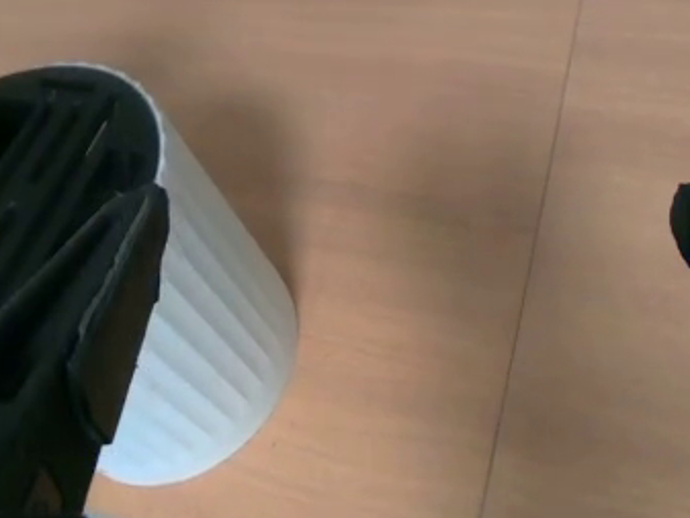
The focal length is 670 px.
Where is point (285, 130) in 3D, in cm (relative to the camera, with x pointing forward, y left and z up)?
(52.7, 4.7, 10.3)

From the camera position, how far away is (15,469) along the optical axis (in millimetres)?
74

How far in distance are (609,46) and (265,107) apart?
27.8cm

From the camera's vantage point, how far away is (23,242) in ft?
0.89

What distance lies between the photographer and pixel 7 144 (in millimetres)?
313

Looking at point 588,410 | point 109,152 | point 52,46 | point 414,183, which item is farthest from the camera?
point 52,46

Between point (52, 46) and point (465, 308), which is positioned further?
point (52, 46)

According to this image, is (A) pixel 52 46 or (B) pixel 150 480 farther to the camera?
(A) pixel 52 46

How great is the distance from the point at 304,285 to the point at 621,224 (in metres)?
0.21

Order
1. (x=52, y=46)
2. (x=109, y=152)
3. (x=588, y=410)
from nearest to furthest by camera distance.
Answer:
(x=109, y=152)
(x=588, y=410)
(x=52, y=46)

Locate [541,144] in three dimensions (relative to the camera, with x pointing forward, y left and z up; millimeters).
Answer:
(471, -141, 83)

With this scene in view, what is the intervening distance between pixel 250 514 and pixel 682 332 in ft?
0.89

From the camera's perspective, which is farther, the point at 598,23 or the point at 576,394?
the point at 598,23

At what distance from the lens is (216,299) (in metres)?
0.32

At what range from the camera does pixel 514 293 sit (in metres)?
0.42

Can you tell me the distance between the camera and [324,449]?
1.305 ft

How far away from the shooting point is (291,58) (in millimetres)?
567

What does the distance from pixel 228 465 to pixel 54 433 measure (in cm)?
34.0

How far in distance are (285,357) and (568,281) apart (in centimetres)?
18.2

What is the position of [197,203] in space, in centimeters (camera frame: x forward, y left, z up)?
(30.4, 6.6, 2.5)

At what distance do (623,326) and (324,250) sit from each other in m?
0.20

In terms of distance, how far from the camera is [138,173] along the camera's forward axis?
0.27 m

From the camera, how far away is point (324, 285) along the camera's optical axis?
451 millimetres
